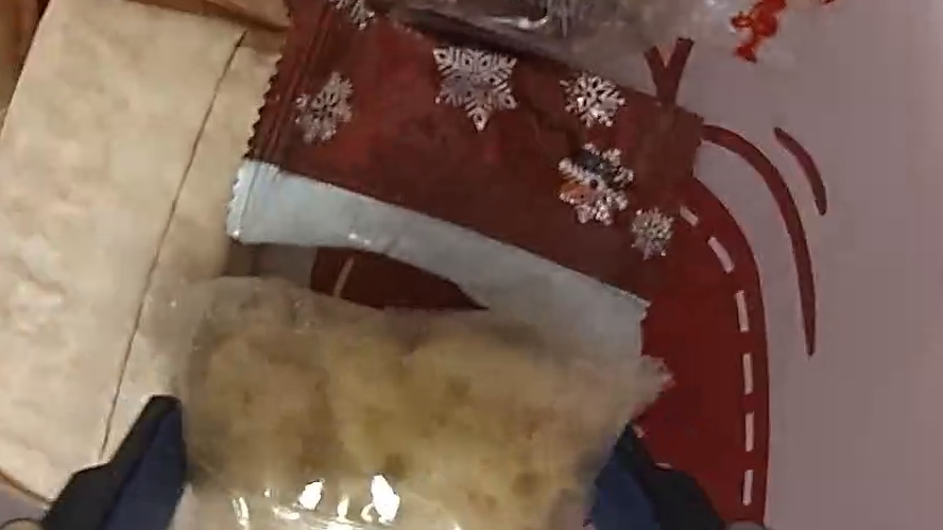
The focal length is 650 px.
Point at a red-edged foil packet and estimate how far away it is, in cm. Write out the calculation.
Location: (529, 181)
Edges: (435, 274), (501, 53)
Apparent size = sqrt((501 - 435)^2 + (274 - 53)^2) = 231 px
Actual size: about 4.1 cm
Distance from the camera = focal length * actual size / apparent size = 650 * 4.1 / 231 = 11.5 cm
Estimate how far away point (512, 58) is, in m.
0.111
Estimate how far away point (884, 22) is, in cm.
10.6
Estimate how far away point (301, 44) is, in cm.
11.3
